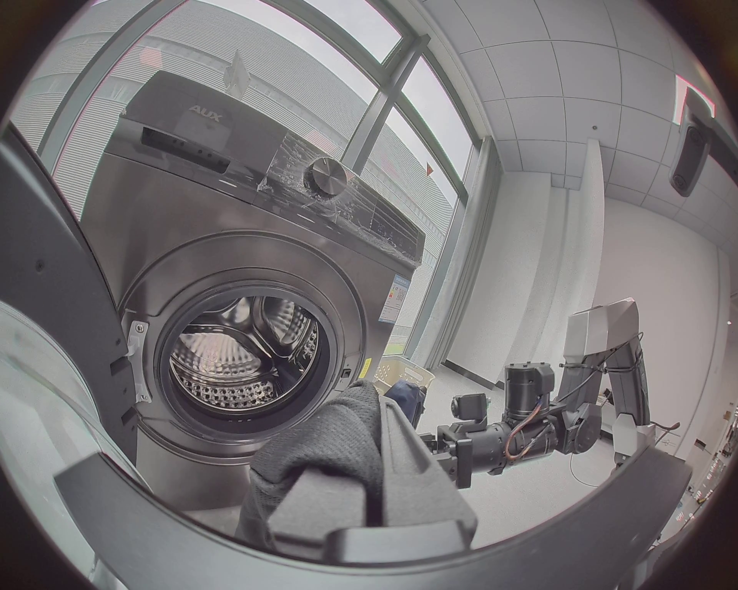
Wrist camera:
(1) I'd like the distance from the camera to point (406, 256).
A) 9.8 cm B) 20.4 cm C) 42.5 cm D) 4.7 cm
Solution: C)
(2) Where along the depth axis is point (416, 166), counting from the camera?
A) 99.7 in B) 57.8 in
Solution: B)
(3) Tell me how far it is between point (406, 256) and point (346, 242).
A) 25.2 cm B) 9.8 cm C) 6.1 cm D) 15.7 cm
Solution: D)
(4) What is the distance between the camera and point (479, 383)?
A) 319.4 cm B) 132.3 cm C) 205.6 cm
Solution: C)
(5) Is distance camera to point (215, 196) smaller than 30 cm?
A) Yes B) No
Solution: A)
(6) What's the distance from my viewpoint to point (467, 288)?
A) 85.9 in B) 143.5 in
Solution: A)
